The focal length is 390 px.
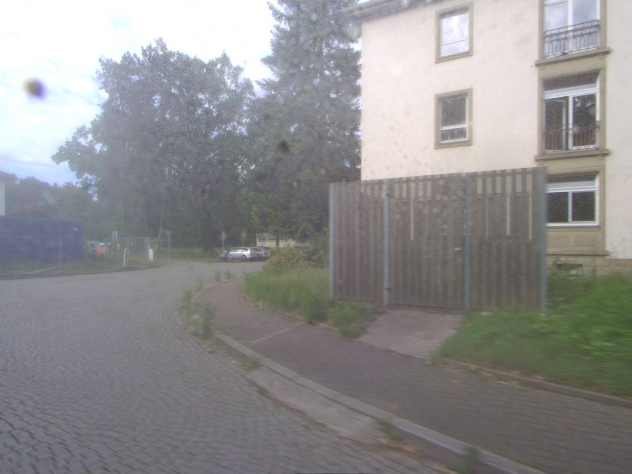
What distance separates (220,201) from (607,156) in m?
43.9

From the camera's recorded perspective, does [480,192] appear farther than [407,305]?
No

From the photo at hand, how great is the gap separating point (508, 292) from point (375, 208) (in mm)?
2890

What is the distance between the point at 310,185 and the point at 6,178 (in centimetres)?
4867

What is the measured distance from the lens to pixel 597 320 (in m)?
5.26

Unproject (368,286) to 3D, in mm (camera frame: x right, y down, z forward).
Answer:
(1084, 976, 7912)

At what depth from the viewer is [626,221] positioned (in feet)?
43.7

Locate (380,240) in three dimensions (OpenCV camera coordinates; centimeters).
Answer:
(131, 6, 782)

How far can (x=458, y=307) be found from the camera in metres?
7.01

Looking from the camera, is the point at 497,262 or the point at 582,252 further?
the point at 582,252

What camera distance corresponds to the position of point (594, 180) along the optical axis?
55.8 ft

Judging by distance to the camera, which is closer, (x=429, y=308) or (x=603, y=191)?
(x=429, y=308)

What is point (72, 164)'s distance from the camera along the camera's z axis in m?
63.5

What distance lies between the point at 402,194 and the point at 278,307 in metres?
3.63

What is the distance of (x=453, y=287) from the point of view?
705cm

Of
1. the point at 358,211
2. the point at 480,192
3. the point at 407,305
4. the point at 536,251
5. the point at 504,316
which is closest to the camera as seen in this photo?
the point at 504,316

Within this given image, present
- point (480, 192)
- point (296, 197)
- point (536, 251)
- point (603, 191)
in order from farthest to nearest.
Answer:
point (296, 197) > point (603, 191) > point (480, 192) > point (536, 251)

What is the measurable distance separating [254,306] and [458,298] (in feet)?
15.8

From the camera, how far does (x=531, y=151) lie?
48.6 ft

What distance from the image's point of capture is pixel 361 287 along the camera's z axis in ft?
26.2

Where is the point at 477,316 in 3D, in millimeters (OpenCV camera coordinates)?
(2806, 1327, 6623)

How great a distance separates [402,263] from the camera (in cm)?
755

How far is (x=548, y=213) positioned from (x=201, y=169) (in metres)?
37.4
